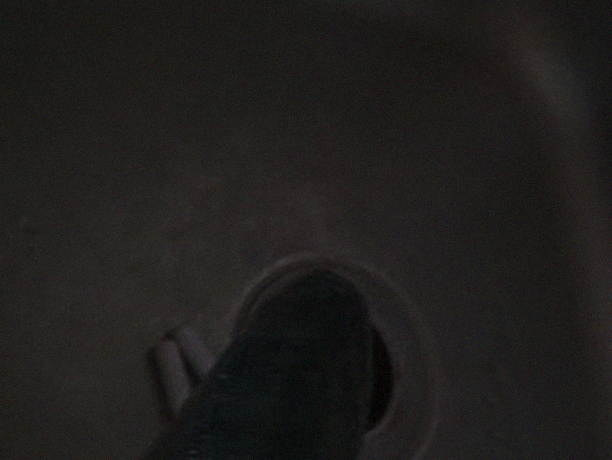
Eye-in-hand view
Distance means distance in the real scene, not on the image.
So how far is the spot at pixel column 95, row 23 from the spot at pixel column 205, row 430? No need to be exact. Approximately 0.28 m.
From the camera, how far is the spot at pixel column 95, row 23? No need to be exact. Around 0.32 m.
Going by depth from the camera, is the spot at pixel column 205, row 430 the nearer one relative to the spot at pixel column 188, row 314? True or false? true
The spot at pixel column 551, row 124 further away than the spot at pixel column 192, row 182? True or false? true
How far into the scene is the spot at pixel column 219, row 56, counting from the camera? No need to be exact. I'd say 0.34 m.
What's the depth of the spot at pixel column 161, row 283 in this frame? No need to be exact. Roughly 0.30 m from the viewpoint.
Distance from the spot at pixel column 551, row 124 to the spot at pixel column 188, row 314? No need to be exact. Roughly 0.21 m.
